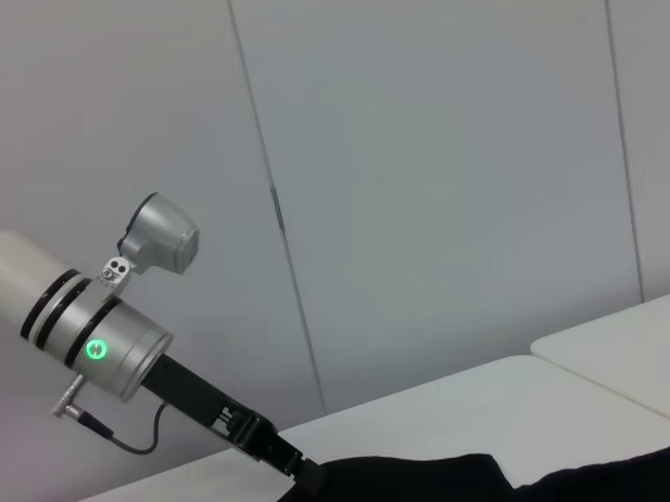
For this image, determine the depth of point [43, 15]. I need it in centimetres. 66.7 centimeters or so.
Report the depth value at point [474, 374]. I need it in centimetres. Depth: 75.5 centimeters.
is point [450, 343] nearer to camera compared to point [47, 161] no
Distance of point [32, 40] from camera < 40 centimeters? no
What depth does the camera see point [338, 35] at (centimetres)? That's 73.1 centimeters.
Are the camera and point [343, 196] separated by more than 140 centimeters? no
How far is point [343, 196] to point [450, 343] (centimetres)? My estimate is 20.5 centimeters.
